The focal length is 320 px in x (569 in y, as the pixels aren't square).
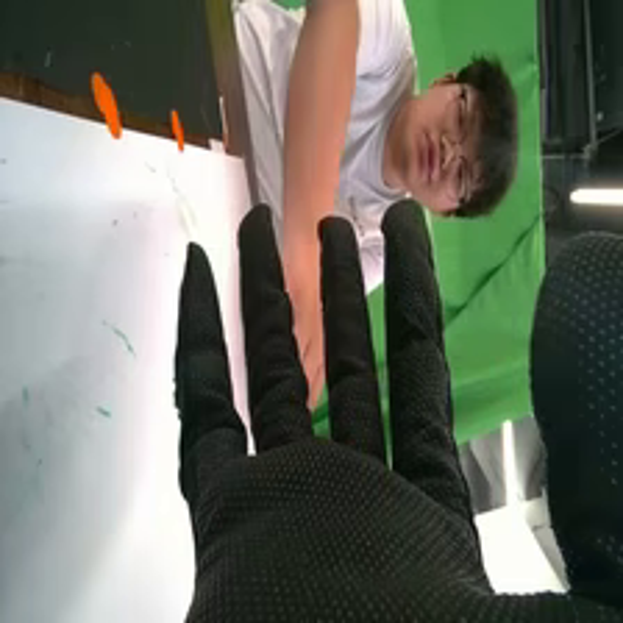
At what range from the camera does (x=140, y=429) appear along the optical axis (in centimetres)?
18.1

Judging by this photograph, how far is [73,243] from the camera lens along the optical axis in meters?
0.151

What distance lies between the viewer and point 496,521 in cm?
286.3

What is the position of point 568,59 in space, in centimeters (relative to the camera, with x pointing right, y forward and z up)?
(156.4, 191.7, 86.5)

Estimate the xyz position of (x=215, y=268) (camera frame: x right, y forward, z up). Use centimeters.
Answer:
(-9.7, 30.9, 2.3)

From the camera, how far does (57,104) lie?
0.493 ft

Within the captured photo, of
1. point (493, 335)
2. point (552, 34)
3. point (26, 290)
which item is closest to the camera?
point (26, 290)

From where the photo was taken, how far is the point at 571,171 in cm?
188.1

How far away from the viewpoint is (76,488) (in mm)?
139

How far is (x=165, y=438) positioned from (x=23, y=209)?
0.342 ft

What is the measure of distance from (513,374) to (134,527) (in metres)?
1.389

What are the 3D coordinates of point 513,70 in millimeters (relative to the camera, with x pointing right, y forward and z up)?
(747, 1172, 505)

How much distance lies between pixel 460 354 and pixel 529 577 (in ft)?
7.866

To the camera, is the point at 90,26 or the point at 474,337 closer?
the point at 90,26

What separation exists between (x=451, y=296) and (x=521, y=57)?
1.833 ft

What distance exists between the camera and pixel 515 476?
8.767 feet

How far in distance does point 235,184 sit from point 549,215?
88.61 inches

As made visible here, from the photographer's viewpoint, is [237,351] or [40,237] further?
[237,351]

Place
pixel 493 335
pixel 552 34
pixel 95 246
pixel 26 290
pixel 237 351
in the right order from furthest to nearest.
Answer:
pixel 552 34 > pixel 493 335 > pixel 237 351 > pixel 95 246 > pixel 26 290

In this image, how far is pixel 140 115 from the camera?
0.701 feet

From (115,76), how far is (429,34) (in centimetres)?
123.9

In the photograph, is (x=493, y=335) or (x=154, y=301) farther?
(x=493, y=335)

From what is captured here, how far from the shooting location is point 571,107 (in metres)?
1.911
